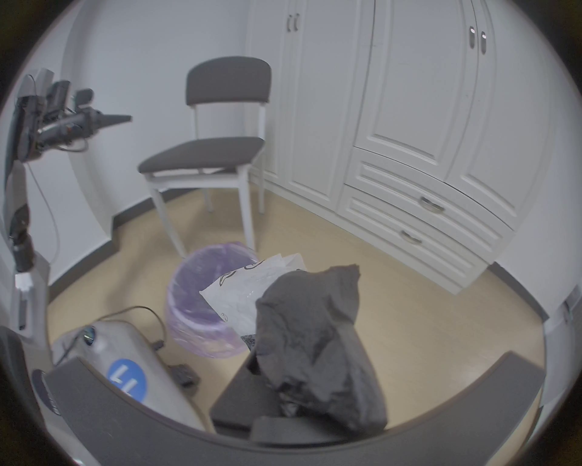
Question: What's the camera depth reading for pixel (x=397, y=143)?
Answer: About 0.487 metres

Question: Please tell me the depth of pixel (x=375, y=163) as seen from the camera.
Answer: About 0.581 metres

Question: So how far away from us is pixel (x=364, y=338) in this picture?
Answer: About 0.451 metres

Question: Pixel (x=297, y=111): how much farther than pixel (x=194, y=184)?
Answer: About 0.265 metres

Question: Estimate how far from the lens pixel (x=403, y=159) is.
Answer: About 0.497 metres

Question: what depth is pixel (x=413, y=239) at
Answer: About 0.616 metres

